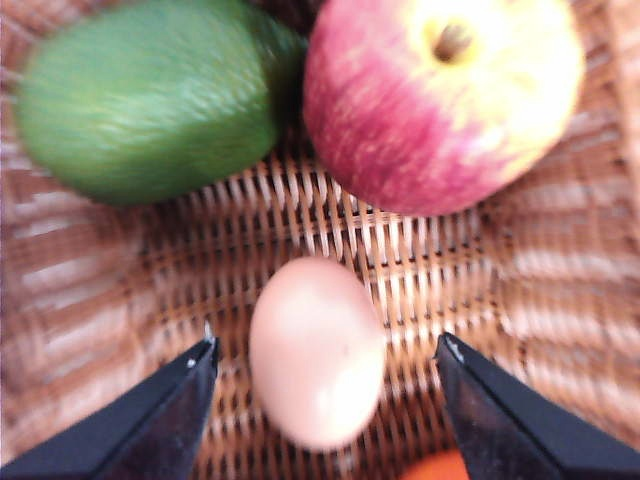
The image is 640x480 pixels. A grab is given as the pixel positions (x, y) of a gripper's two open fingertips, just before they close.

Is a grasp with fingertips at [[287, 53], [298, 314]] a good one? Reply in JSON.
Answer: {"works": false, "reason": "finger_hits_object"}

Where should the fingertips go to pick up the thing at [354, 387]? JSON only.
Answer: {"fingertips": [[224, 334], [406, 337]]}

